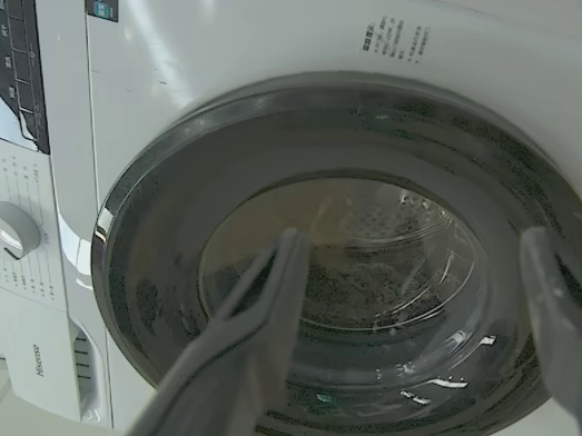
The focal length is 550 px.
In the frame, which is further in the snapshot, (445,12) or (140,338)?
(140,338)

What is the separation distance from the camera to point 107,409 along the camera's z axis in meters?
0.732

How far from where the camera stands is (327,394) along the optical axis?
0.657m

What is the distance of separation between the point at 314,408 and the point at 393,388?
3.77 inches

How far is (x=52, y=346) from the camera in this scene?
27.02 inches

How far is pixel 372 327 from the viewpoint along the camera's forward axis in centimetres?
63.7

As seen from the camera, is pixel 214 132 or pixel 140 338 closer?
pixel 214 132

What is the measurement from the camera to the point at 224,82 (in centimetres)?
44.6

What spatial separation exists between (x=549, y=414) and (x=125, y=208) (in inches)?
20.71

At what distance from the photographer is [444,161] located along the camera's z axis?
42.1 cm

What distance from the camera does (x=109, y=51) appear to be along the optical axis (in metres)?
0.452

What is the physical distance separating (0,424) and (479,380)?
1.389 m

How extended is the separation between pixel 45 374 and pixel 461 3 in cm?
63.5

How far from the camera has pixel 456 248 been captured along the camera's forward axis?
1.766ft

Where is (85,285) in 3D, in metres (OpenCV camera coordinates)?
(-0.204, 0.068, 0.608)

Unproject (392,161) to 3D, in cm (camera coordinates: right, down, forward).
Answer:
(8.1, -4.6, 43.6)

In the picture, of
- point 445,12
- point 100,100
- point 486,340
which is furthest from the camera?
point 486,340

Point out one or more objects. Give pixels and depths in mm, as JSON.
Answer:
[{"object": "door", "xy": [142, 276], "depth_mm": 539}]
